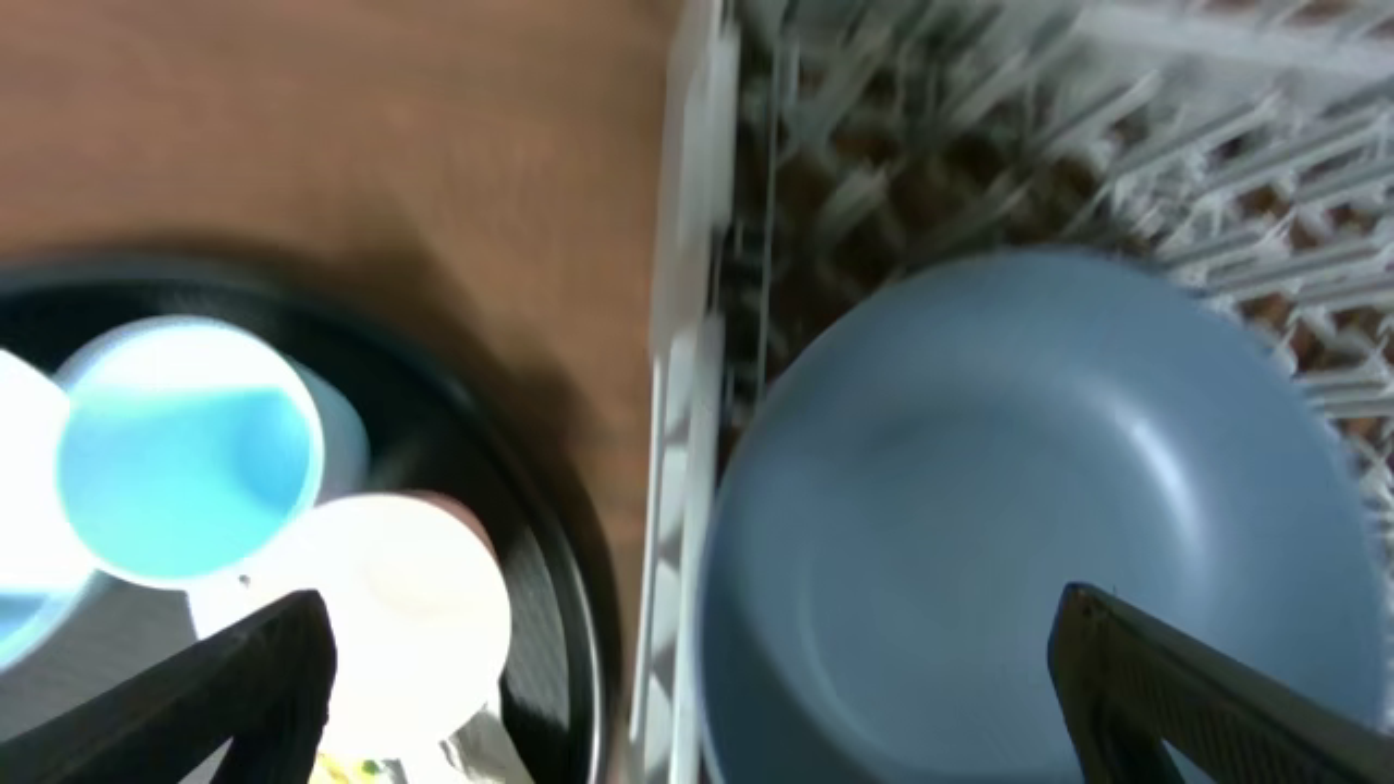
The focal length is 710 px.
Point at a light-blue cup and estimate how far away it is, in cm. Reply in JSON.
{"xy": [214, 438], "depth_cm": 26.8}
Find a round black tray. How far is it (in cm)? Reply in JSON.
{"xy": [75, 295], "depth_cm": 27.2}
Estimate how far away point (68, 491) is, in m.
0.20
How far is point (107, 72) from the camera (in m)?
0.29
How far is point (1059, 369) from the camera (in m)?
0.23
